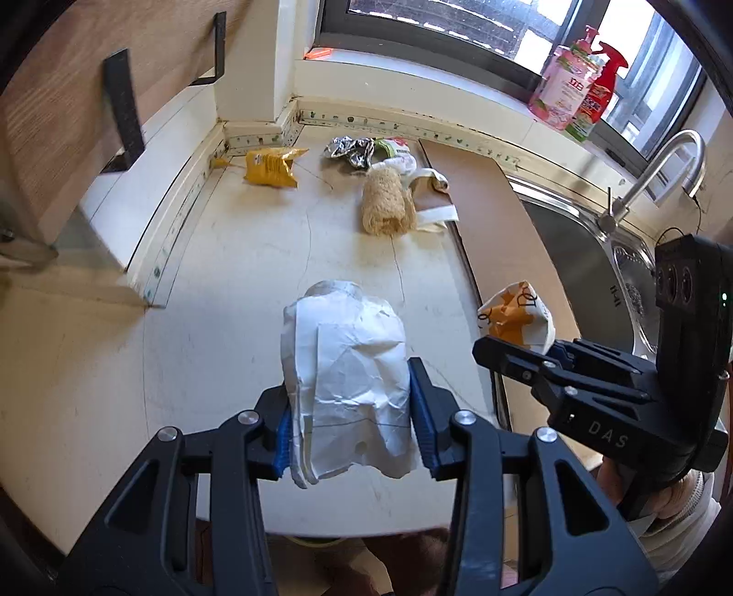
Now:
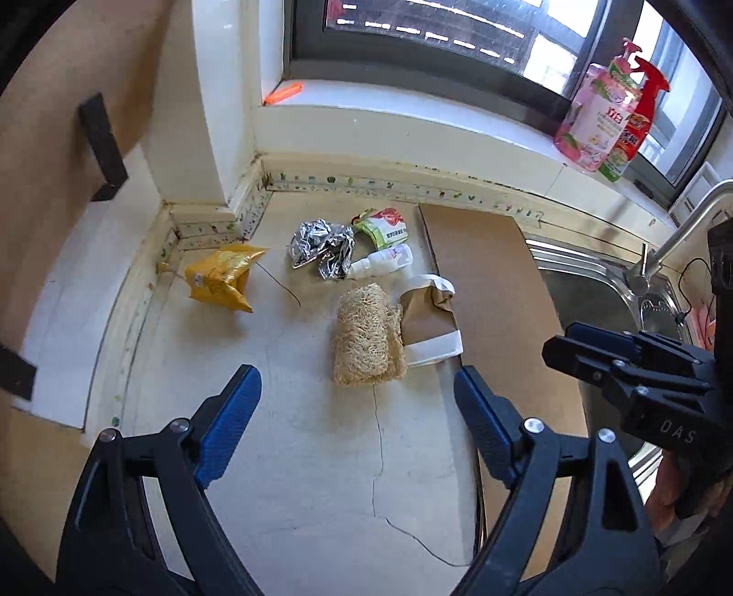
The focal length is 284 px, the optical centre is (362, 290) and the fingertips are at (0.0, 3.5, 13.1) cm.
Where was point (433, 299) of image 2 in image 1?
[433, 185]
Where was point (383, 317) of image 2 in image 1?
[399, 186]
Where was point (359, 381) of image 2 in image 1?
[383, 226]
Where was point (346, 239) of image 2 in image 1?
[370, 141]
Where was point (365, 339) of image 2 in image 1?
[387, 193]
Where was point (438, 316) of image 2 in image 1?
[437, 197]
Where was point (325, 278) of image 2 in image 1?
[353, 170]
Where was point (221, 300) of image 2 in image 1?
[273, 177]
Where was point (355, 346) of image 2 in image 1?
[381, 196]
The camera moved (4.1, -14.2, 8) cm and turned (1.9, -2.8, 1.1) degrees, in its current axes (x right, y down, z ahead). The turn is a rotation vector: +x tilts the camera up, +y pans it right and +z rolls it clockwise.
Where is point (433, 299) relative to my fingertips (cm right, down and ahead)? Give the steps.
Same point in image 1: (433, 185)
Lens distortion: too large to triangulate
Estimated depth ~ 27.6 cm
Right of the camera ~ 7.1 cm
Down from the camera ~ 0.9 cm
Offset = (right, down, depth) - fingertips = (7.1, 0.9, 27.6) - (0.0, 3.5, 13.1) = (7.1, -2.6, 14.5) cm
Between the fingers? no
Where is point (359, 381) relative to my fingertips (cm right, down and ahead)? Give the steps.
Same point in image 1: (383, 226)
Lens distortion: small
Corrected for the turn = (383, 226) rotated by (-1.9, 2.8, -1.1) degrees = (396, 235)
Parallax in y = 235 - 381 = -146 px
Pixels from centre = 235 - 290 = -55 px
Depth = (focal length * move down - pixels from centre * move ahead) / parallax = (284 * (-14.2) - (-55) * 8) / (-146) = (-4032.8 - (-440)) / (-146) = -3592.8 / (-146) = 24.6 cm
Right of the camera ~ -0.3 cm
Down from the camera ~ 8.2 cm
Offset = (right, down, depth) - fingertips = (-0.3, 8.2, 24.6) - (0.0, 3.5, 13.1) = (-0.3, 4.7, 11.5) cm
Between the fingers? no
